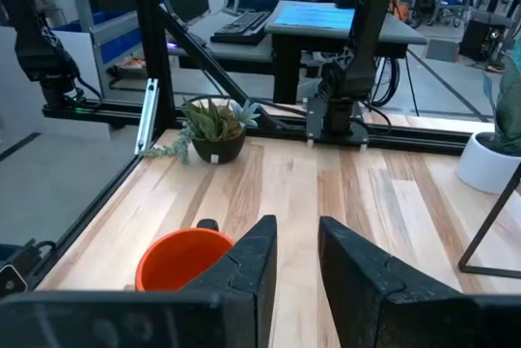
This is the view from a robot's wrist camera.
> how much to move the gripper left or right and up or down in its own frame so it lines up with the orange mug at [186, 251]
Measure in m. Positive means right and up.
(-0.087, -0.113)
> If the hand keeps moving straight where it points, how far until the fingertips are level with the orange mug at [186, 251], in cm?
15.3
